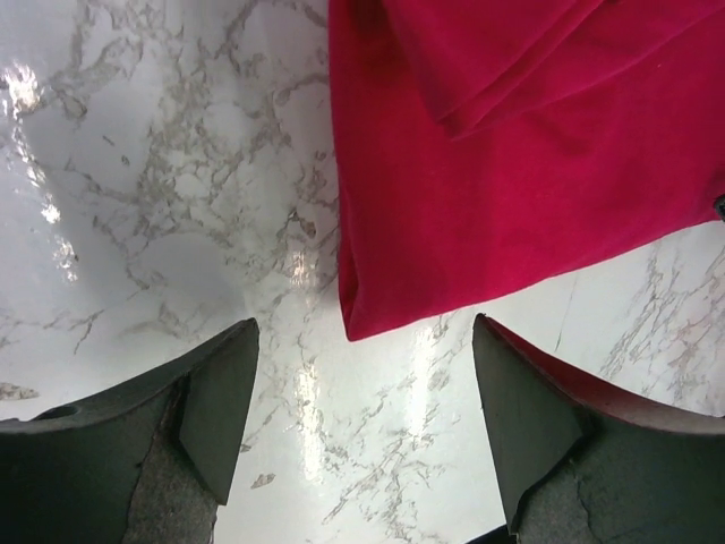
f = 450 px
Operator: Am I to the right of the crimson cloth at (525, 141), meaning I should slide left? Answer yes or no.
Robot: No
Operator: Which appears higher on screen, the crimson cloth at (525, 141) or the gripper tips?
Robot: The crimson cloth at (525, 141) is higher in the picture.
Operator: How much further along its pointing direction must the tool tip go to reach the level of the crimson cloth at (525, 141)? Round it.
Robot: 0.05 meters along the approach axis.
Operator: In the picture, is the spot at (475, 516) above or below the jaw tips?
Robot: The spot at (475, 516) appears below the jaw tips in the picture.
